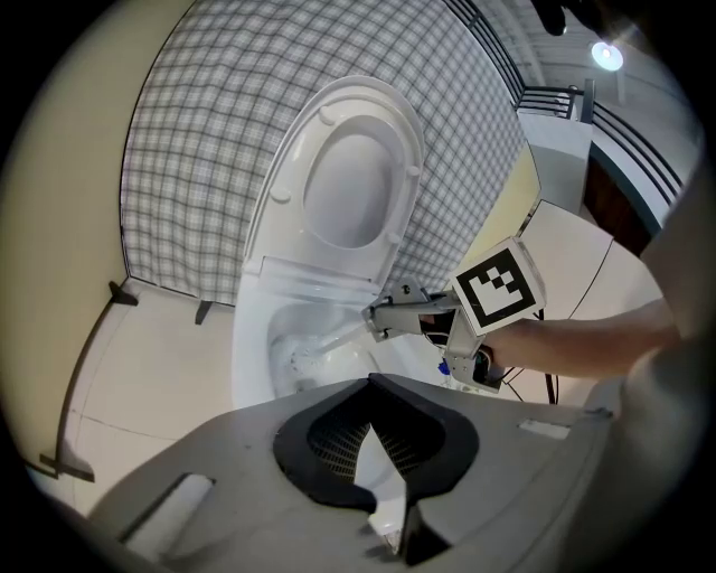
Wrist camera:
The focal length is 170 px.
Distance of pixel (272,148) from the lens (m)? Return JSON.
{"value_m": 0.411}
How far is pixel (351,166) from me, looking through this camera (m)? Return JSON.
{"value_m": 0.368}
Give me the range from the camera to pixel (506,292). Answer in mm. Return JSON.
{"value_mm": 113}
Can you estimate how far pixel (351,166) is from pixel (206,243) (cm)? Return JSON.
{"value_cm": 59.1}
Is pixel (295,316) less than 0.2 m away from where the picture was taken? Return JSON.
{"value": false}
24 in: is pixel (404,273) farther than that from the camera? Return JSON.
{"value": true}
